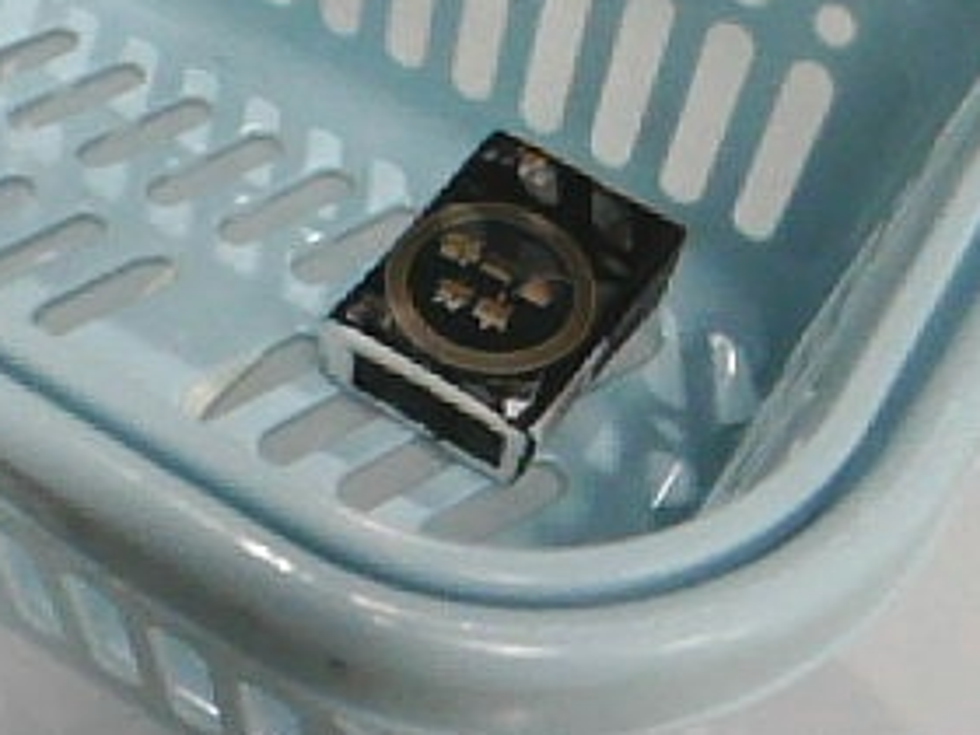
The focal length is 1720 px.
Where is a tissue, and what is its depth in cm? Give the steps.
Location: (502, 295)
Endpoints: (403, 419), (600, 183)
Span in pixels = sqrt((600 - 403)^2 + (419 - 183)^2) = 307 px
True span: about 7.4 cm
Depth = focal length * true span / span in pixels = 1720 * 7.4 / 307 = 41.5 cm
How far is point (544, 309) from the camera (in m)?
0.390
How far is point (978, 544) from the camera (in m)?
0.395
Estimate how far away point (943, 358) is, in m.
0.200
